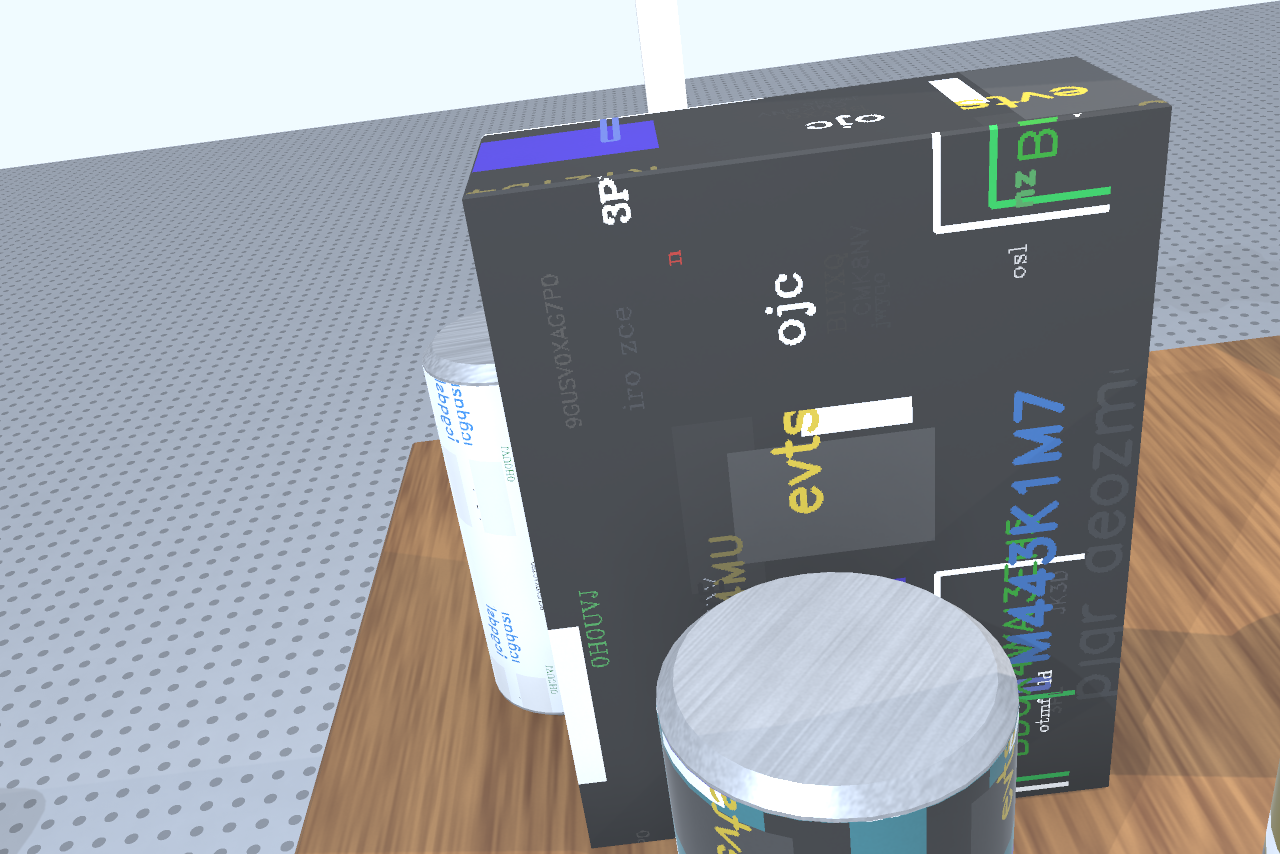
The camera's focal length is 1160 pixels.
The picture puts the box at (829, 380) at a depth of 0.28 m.
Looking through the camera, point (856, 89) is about 0.29 m away.
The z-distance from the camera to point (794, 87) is 4.35 m.
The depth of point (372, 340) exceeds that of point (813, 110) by 2.38 m.
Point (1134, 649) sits 0.39 m from the camera.
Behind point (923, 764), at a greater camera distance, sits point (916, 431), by 0.07 m.
